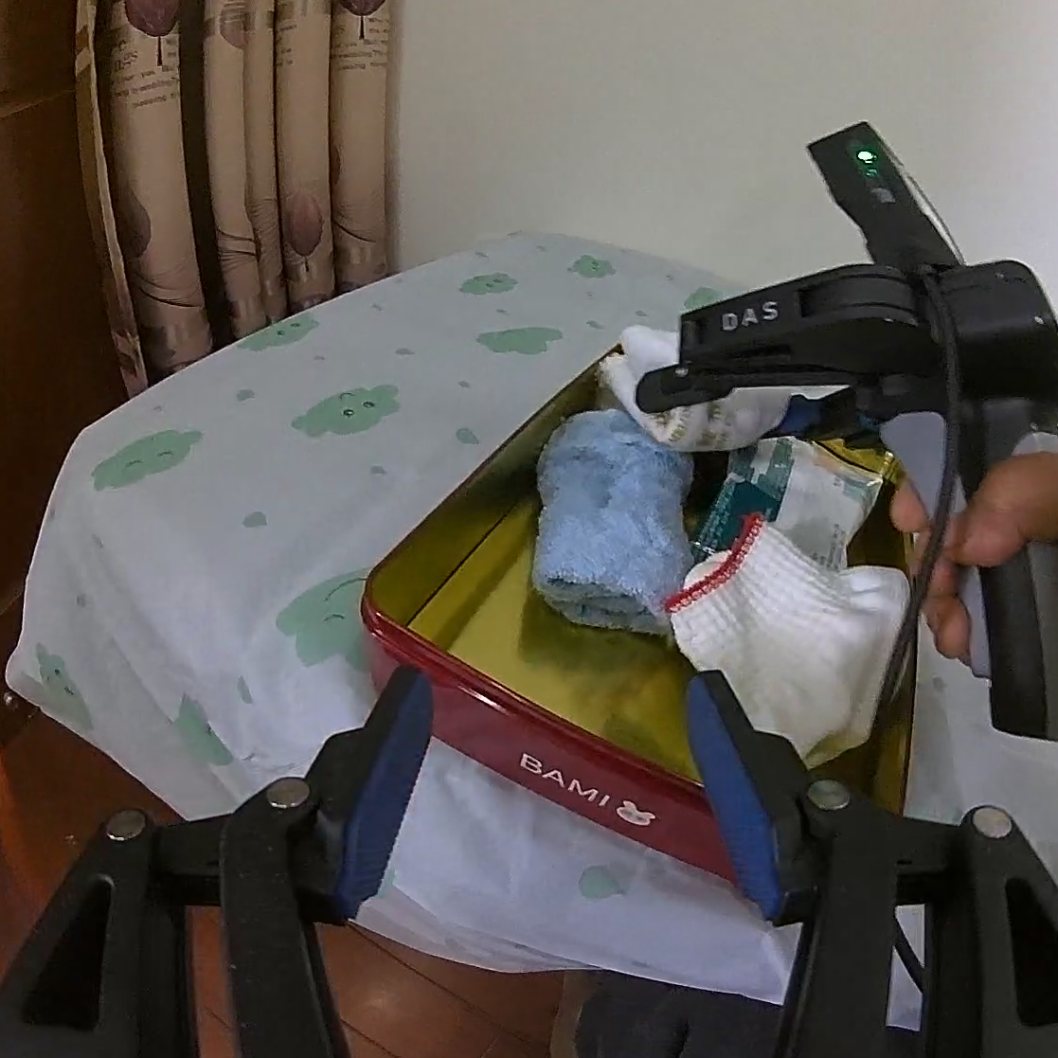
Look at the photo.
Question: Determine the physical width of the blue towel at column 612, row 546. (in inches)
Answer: 2.2 in

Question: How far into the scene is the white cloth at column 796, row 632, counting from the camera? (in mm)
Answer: 186 mm

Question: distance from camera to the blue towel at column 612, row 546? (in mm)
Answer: 212 mm

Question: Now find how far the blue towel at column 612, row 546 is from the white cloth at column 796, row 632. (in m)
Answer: 0.073 m

